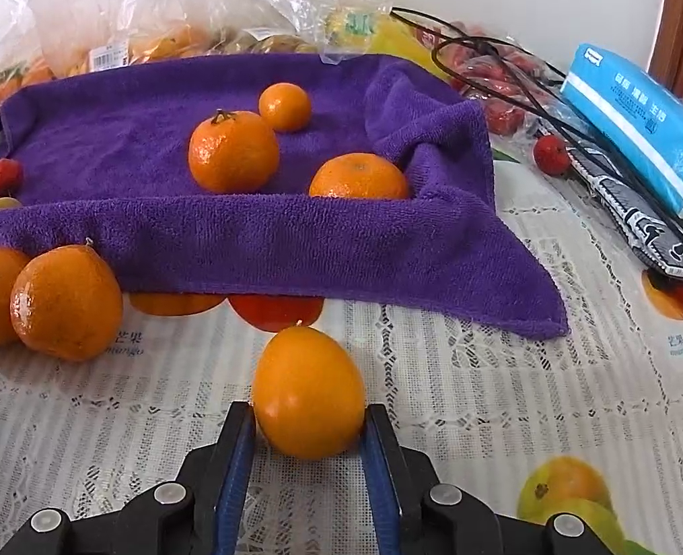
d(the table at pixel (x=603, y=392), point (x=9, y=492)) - 22 centimeters
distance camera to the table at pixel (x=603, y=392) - 13 centimeters
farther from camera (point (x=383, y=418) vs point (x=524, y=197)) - Point (x=524, y=197)
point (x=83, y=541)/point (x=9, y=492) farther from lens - Point (x=9, y=492)
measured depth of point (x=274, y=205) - 14 centimeters
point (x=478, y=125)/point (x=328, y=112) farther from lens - Point (x=328, y=112)
